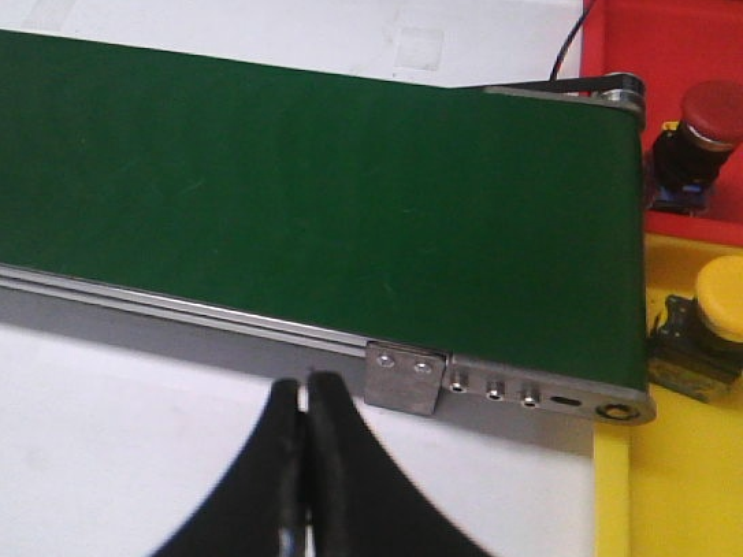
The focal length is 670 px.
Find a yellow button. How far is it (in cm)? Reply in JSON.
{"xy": [720, 278], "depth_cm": 27.9}
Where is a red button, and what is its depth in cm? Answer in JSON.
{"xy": [710, 103], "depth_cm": 32.7}
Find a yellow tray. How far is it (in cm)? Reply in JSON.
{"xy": [668, 474], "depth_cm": 31.1}
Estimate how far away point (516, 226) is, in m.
0.304
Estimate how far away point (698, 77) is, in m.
0.439
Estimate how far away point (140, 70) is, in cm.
36.9
